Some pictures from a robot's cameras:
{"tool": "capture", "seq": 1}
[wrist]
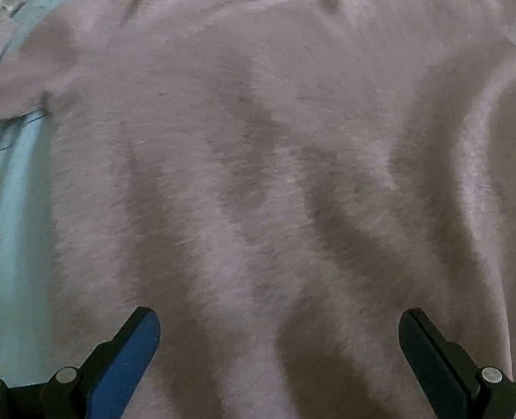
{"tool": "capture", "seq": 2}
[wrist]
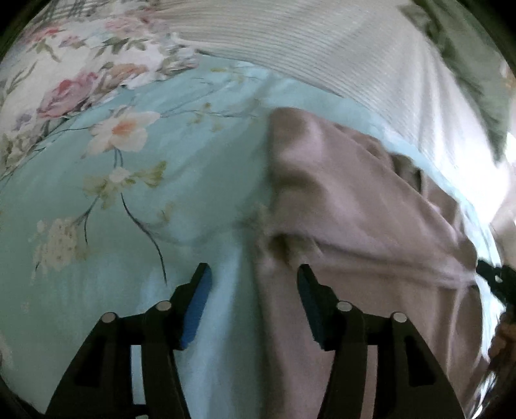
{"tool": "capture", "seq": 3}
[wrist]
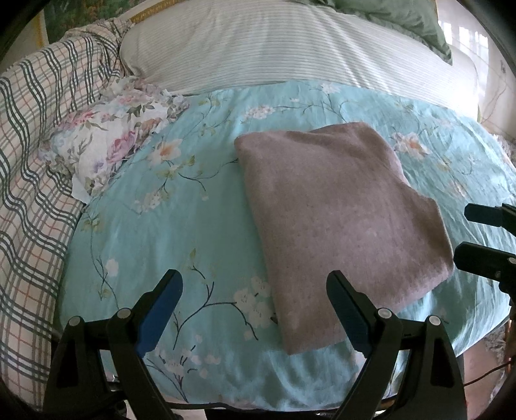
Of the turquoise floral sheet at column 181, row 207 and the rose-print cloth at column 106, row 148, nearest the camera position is the turquoise floral sheet.
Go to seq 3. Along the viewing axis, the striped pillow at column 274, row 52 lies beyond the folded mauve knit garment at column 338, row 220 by twenty-two centimetres.
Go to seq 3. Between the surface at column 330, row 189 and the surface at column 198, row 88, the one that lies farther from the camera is the surface at column 198, row 88.
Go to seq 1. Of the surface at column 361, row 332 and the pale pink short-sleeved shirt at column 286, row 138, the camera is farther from the pale pink short-sleeved shirt at column 286, row 138.
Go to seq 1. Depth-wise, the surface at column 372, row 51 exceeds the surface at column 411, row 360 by nine centimetres.
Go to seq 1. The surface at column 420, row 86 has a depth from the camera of sixteen centimetres.
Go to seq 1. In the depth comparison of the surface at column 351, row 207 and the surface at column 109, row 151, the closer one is the surface at column 351, row 207.
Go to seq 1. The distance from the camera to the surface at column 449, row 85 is sixteen centimetres.
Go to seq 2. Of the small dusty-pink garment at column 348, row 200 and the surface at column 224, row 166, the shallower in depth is the small dusty-pink garment at column 348, row 200.
